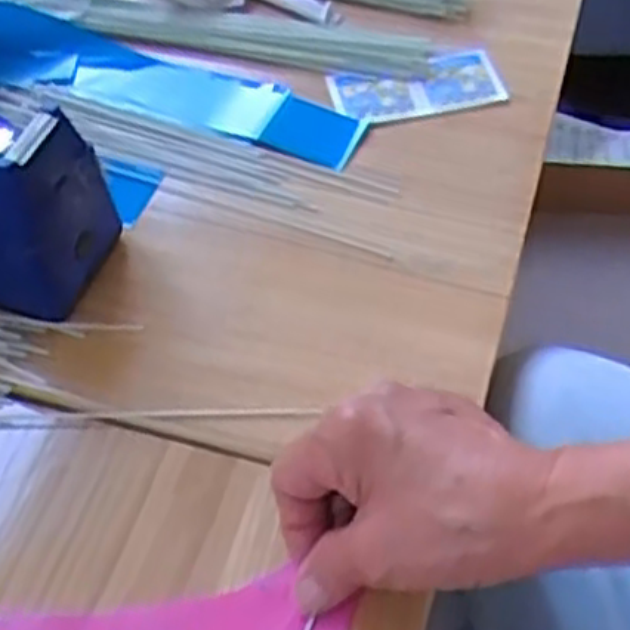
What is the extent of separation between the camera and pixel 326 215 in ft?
1.785

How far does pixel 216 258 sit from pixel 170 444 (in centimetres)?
10.7

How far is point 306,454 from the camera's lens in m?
0.392

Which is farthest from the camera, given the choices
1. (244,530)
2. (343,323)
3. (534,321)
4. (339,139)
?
(534,321)

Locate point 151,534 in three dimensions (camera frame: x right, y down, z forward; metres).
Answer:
(-0.073, 0.097, 0.463)

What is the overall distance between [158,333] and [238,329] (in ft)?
0.127

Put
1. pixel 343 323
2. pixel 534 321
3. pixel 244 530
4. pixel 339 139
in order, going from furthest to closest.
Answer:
1. pixel 534 321
2. pixel 339 139
3. pixel 343 323
4. pixel 244 530

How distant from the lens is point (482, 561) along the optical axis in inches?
13.99

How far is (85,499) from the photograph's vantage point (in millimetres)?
469

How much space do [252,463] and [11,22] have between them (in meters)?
0.344

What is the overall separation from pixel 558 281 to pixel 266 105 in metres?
0.683

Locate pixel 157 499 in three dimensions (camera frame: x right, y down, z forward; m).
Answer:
(-0.071, 0.082, 0.466)

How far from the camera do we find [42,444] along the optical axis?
0.475 m

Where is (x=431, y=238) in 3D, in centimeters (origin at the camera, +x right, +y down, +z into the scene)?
(6.0, -4.0, 53.4)

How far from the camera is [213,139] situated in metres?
0.582

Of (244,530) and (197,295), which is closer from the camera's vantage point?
(244,530)

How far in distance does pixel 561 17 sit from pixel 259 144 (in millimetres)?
215

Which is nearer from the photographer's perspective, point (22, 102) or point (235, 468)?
point (235, 468)

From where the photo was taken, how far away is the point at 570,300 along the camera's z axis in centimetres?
122.1

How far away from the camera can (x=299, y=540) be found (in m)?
0.419

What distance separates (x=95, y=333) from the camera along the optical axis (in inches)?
19.65

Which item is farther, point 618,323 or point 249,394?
point 618,323

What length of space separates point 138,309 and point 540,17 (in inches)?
12.61
